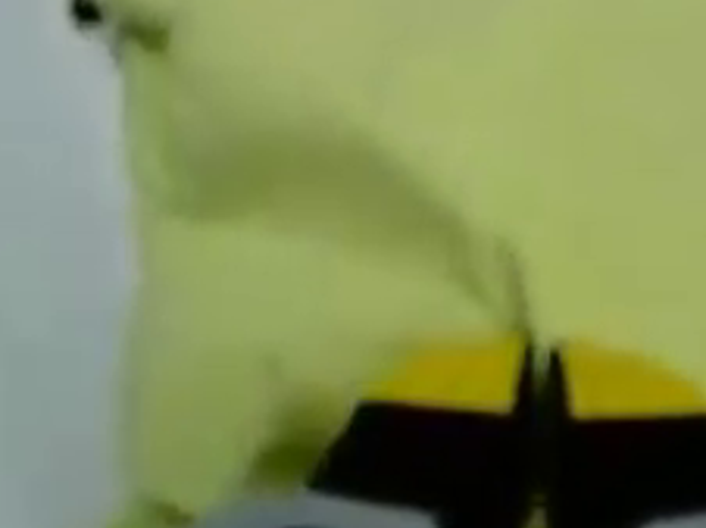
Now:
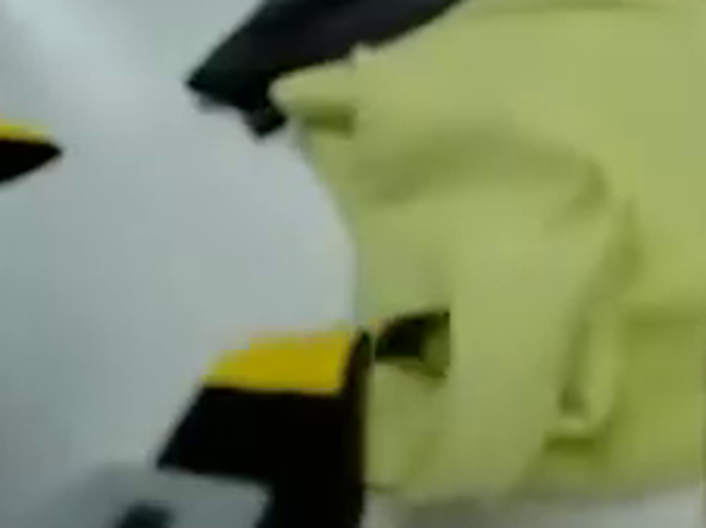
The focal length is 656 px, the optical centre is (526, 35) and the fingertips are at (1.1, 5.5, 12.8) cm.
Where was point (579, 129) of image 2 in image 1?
[514, 157]
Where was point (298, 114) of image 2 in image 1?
[112, 10]
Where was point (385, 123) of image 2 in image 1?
[212, 59]
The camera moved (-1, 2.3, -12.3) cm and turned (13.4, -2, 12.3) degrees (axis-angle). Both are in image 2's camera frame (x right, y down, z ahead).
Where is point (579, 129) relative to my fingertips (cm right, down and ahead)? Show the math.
Same point in image 1: (514, 157)
Lens distortion: small
Without the rotation = (514, 157) rotated by (-13.4, 2, -12.3) degrees = (582, 322)
Shift in y = 322 - 129 = 193 px
Pixels from centre = 322 - 35 = 287 px
Depth = (focal length * move down - pixels from centre * move ahead) / shift = (656 * 2.3 - 287 * (-12.3)) / 193 = (1508.8 - (-3530.1)) / 193 = 5038.9 / 193 = 26.1 cm
Right of the camera = (x - centre x) * depth / focal length = (579 - 526) * 26.1 / 656 = 2.1 cm
Down from the camera = (y - centre y) * depth / focal length = (129 - 35) * 26.1 / 656 = 3.7 cm
Offset = (right, down, depth) - fingertips = (2.1, 3.7, 26.1) - (1.1, 5.5, 12.8) = (1.0, -1.8, 13.3) cm
Would the fingertips close on that exact spot? no
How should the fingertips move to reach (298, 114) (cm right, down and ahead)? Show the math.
Same point in image 1: (112, 10)
Lens distortion: too large to triangulate
Depth by eye ~ 30.9 cm
Right of the camera ~ -11.3 cm
Down from the camera ~ 3.9 cm
Offset = (right, down, depth) - fingertips = (-11.3, 3.9, 30.9) - (1.1, 5.5, 12.8) = (-12.4, -1.6, 18.1) cm
Would the fingertips close on that exact spot? no
